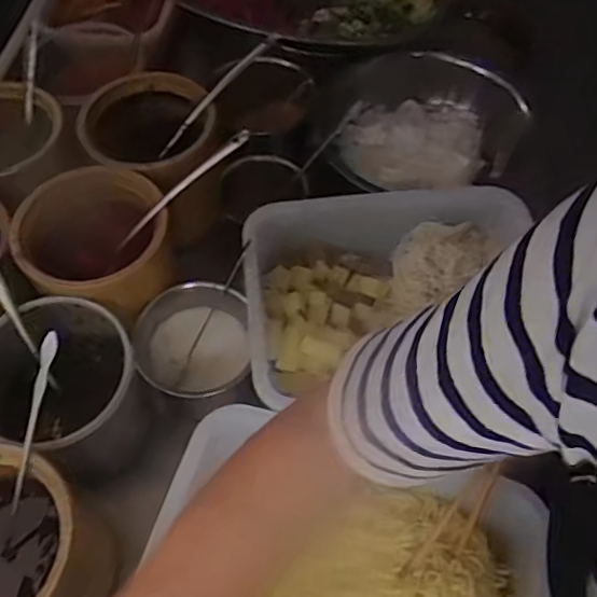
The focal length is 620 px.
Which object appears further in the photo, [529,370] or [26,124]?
[26,124]

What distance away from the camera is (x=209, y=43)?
3.779ft

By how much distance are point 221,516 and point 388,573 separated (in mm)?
273

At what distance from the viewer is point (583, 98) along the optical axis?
0.738m

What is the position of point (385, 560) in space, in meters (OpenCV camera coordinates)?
(0.076, 0.231, 0.547)

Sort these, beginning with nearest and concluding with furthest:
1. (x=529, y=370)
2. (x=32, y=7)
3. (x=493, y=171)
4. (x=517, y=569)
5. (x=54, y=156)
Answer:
(x=529, y=370)
(x=517, y=569)
(x=54, y=156)
(x=493, y=171)
(x=32, y=7)

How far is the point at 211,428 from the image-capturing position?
1.954 ft

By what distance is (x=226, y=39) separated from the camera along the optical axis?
1085 mm

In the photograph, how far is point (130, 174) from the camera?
0.700 metres

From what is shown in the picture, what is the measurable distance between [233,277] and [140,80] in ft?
1.008

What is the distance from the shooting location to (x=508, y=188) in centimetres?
76.7

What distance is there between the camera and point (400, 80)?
38.46 inches

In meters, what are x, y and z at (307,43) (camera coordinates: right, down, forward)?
(0.013, -0.368, 0.896)

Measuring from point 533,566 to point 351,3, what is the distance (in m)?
0.860

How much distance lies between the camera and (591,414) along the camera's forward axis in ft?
0.655

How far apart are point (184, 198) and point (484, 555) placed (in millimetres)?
510

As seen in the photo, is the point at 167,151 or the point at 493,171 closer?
the point at 167,151

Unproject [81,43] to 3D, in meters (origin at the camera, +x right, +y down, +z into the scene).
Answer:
(-0.322, -0.378, 0.921)

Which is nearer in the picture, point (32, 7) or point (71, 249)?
point (71, 249)

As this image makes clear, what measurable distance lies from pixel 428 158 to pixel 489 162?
0.317 feet

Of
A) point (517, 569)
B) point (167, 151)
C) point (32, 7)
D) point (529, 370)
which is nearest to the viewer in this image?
point (529, 370)

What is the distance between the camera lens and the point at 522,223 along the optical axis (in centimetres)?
78.3

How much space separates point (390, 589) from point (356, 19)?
775 mm
